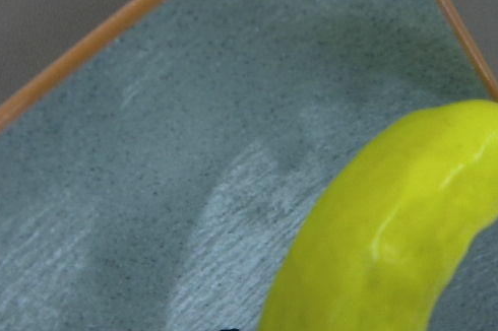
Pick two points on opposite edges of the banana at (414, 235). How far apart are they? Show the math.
True span ≈ 4.8 cm
Endpoints: (345, 169), (454, 273)
Span in the image = √((454 - 345)² + (273 - 169)²) = 151 px
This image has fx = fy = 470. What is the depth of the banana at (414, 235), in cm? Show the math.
Depth = focal length × true span / span in the image = 470 × 4.8 / 151 = 14.9 cm
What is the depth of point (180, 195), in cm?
15.8
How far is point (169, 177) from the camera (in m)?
0.154
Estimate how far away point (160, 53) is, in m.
0.129
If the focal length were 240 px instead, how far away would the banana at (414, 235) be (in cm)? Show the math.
Depth = focal length × true span / span in the image = 240 × 4.8 / 151 = 7.6 cm
